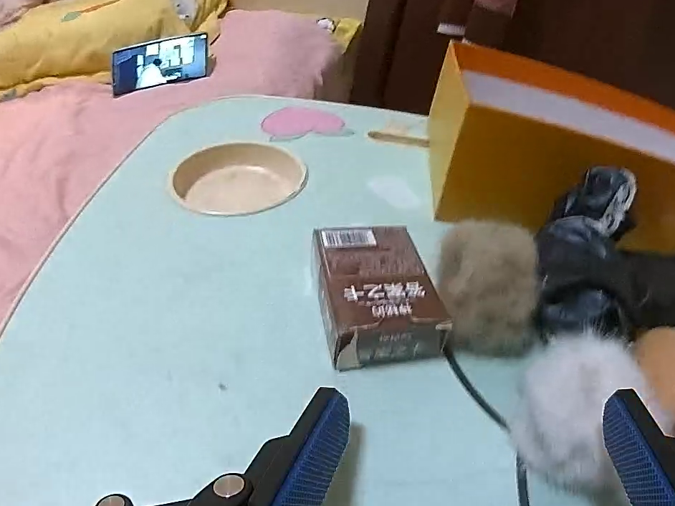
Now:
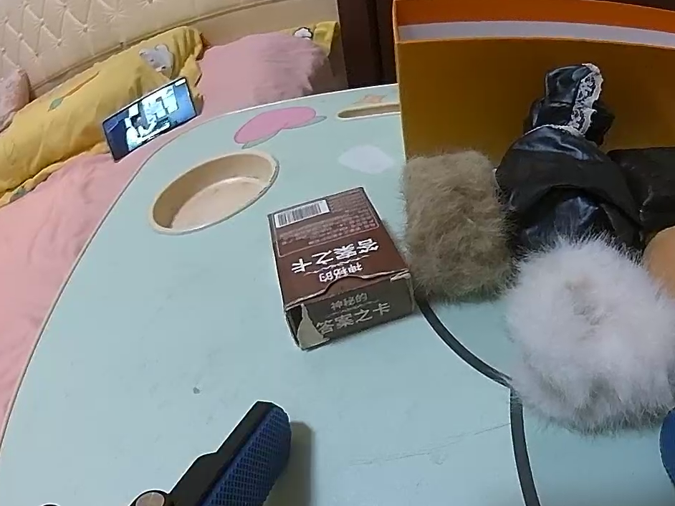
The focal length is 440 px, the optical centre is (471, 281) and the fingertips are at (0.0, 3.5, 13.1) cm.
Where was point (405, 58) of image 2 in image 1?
[471, 118]
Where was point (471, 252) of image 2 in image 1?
[505, 318]
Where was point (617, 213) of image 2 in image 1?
[623, 310]
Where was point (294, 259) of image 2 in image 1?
[346, 285]
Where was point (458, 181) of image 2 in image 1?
[511, 256]
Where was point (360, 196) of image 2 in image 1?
[403, 235]
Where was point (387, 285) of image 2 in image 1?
[430, 331]
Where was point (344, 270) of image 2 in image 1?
[395, 308]
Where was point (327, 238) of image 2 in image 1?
[377, 272]
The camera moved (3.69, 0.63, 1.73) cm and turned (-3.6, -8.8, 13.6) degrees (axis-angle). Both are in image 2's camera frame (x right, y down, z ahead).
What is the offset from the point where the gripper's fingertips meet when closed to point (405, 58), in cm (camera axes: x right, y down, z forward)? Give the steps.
Same point in image 1: (471, 118)
Lens distortion: large, but it mostly cancels out here
Without the rotation = (471, 118) rotated by (3.6, 8.8, -13.6) degrees = (496, 82)
Disparity in x = 496 - 405 = 91 px
Pixels from centre = 496 - 471 = 25 px
Depth = (focal length * move right - pixels from centre * move ahead) / disparity = (440 * 3.69 - 25 * 1.73) / 91 = (1623.6 - 43.25) / 91 = 1580.35 / 91 = 17.4 cm
Right of the camera: about -2.9 cm
Down from the camera: about -9.8 cm
From the fingertips = (right, down, depth) - fingertips = (-2.9, -9.8, 17.4) - (0.0, 3.5, 13.1) = (-2.9, -13.3, 4.3) cm
Between the fingers? no
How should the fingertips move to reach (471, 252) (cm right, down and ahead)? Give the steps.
Same point in image 1: (505, 318)
Lens distortion: small
Without the rotation = (505, 318) rotated by (3.6, 8.8, -13.6) degrees = (578, 274)
Disparity in x = 578 - 471 = 107 px
Pixels from centre = 578 - 471 = 107 px
Depth = (focal length * move right - pixels from centre * move ahead) / disparity = (440 * 3.69 - 107 * 1.73) / 107 = (1623.6 - 185.11) / 107 = 1438.49 / 107 = 13.4 cm
Right of the camera = (x - centre x) * depth / focal length = (471 - 471) * 13.4 / 440 = 0.0 cm
Down from the camera = (y - centre y) * depth / focal length = (252 - 281) * 13.4 / 440 = -0.9 cm
From the fingertips = (right, down, depth) - fingertips = (0.0, -0.9, 13.4) - (0.0, 3.5, 13.1) = (0.0, -4.4, 0.3) cm
Between the fingers? no
